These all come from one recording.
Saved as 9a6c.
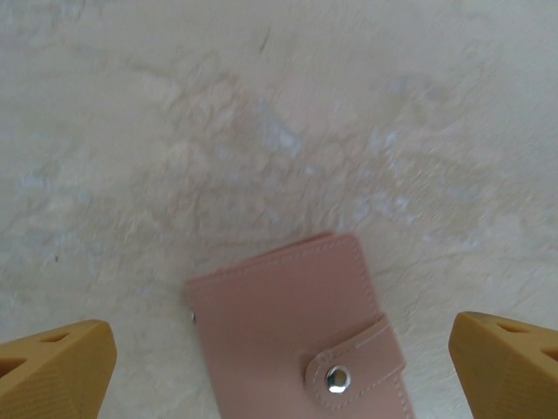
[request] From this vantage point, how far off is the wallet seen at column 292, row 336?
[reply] 5.5 in
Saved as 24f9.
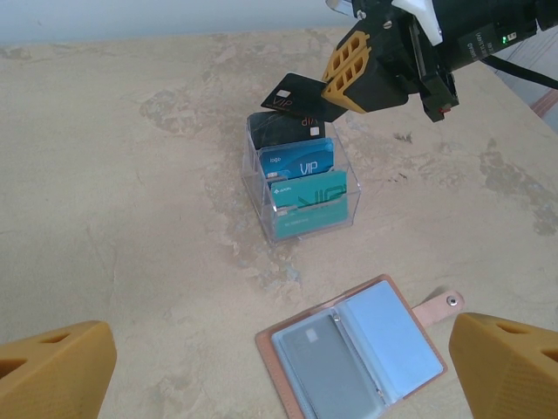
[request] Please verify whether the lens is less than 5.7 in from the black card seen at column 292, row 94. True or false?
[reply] false
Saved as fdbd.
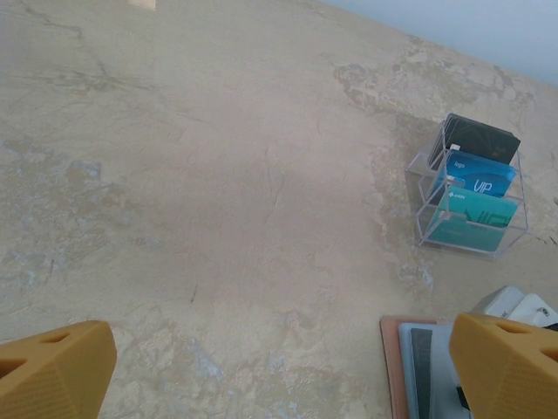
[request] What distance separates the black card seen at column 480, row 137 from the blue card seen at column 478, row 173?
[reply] 1.5 in
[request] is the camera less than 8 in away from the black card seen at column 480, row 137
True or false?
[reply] false
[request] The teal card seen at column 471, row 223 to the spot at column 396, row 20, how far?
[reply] 16.2 in
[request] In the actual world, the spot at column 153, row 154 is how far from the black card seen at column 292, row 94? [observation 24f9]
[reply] 7.1 in
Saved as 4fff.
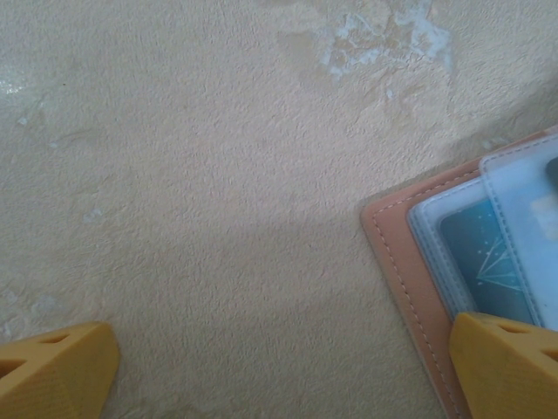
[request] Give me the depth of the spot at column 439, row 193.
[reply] 3.8 in
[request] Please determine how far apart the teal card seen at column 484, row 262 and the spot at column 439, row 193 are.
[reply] 0.9 in
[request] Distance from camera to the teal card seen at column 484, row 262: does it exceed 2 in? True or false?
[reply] true
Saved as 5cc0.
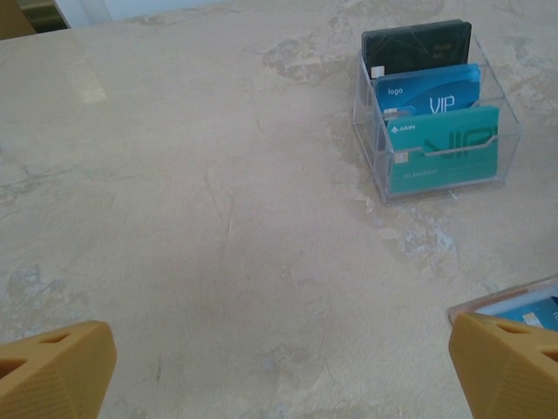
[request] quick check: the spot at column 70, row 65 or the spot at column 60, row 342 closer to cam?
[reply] the spot at column 60, row 342
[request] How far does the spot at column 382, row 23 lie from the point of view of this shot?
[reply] 16.2 in
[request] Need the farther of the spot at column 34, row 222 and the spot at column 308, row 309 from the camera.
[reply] the spot at column 34, row 222
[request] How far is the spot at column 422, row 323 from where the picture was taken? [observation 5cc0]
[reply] 9.0 in
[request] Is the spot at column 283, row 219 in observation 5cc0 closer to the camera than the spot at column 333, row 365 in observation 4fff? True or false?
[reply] false
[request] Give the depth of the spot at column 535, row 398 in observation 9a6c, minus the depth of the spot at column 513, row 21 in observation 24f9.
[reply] -5.7 in
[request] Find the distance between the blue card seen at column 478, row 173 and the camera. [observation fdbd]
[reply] 13.6 in
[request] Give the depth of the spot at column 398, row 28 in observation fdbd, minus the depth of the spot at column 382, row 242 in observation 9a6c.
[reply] 16.6 in
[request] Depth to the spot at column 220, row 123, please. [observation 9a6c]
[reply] 6.8 in
